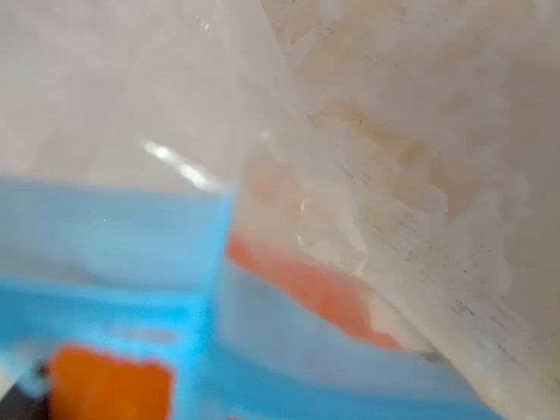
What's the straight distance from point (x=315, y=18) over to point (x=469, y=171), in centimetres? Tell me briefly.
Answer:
~10.5 centimetres
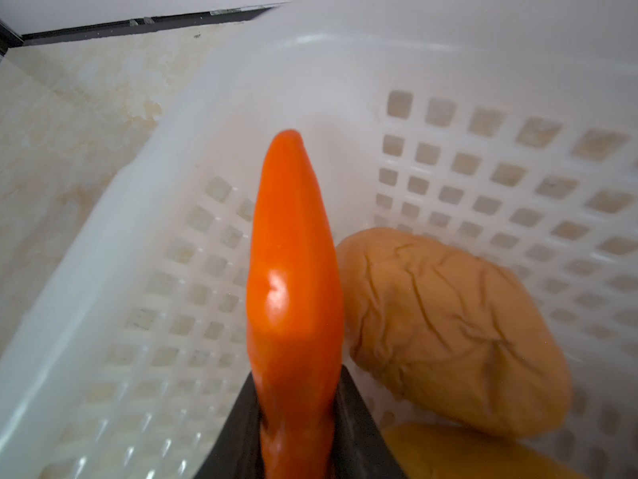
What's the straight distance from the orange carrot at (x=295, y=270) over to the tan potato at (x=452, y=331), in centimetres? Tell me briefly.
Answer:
~5.1 centimetres
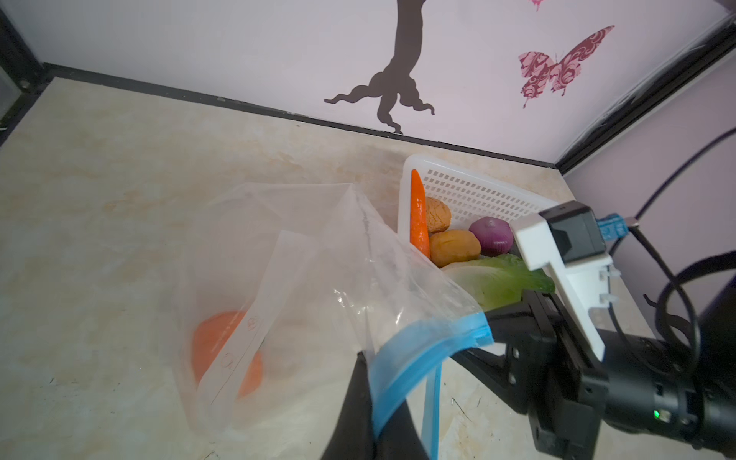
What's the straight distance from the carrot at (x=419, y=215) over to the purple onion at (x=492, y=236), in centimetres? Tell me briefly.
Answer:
~14.7 centimetres
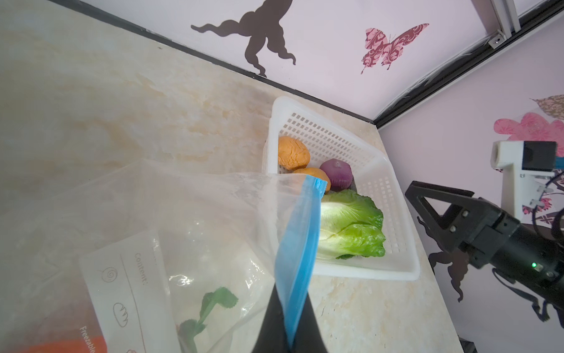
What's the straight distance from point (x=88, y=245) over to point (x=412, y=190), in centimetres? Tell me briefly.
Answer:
~38.9 centimetres
